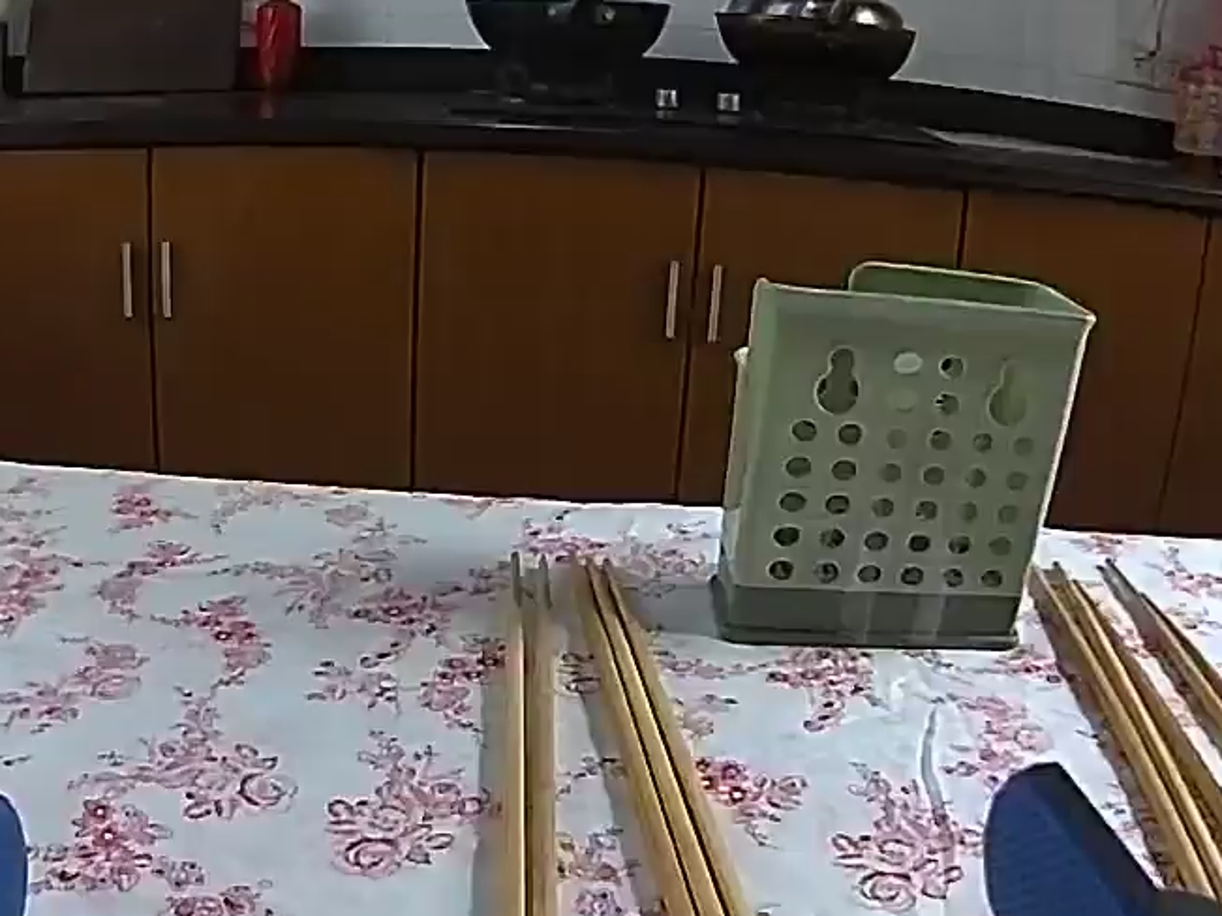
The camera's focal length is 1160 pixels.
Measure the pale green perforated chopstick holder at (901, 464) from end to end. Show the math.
Physical span ≈ 15.5 cm
Edges: (874, 646), (928, 265)
Span in pixels = sqrt((928 - 874)^2 + (646 - 265)^2) = 385 px
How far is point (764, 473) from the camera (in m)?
0.42
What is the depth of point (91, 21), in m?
1.90
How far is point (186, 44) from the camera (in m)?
1.91
